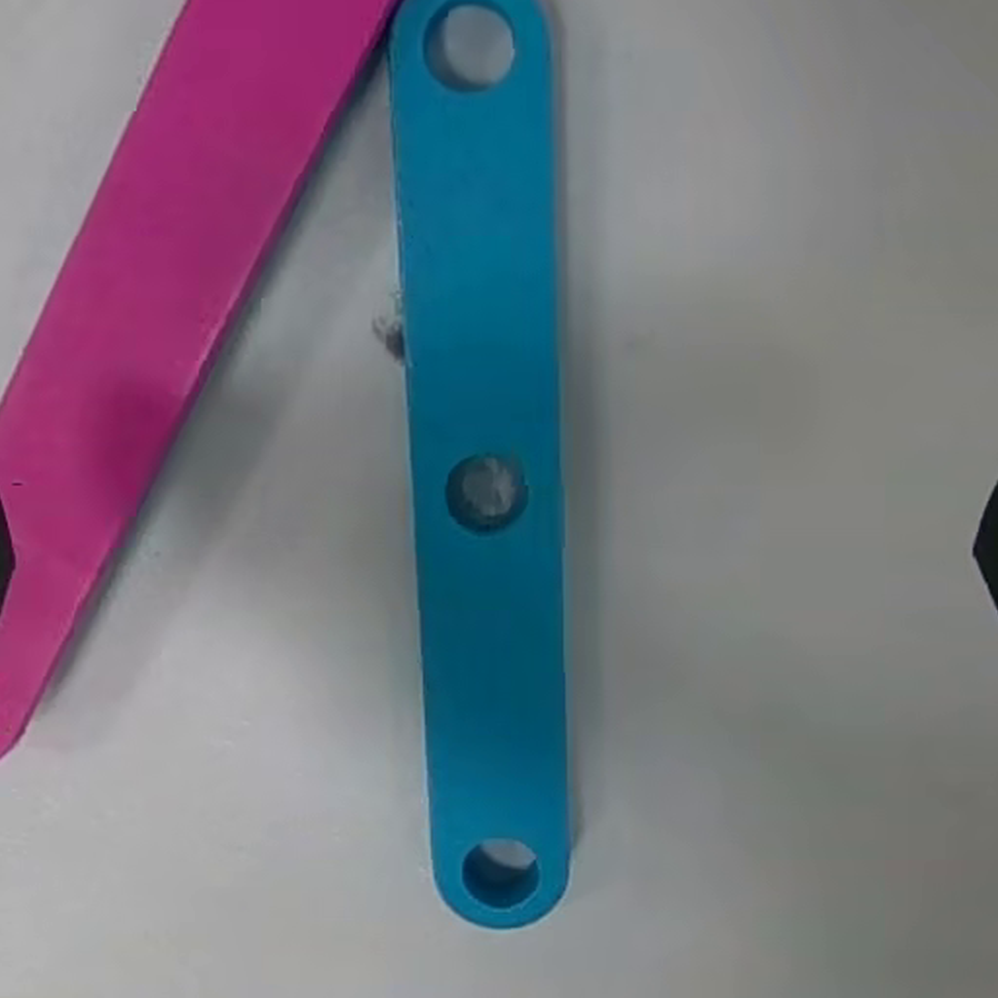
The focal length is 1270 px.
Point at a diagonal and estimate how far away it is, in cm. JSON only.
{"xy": [486, 449], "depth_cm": 14.9}
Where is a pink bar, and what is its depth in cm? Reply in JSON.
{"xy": [193, 252], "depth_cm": 14.3}
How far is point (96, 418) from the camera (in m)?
0.149
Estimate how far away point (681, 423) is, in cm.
15.5
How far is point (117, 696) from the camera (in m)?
0.171
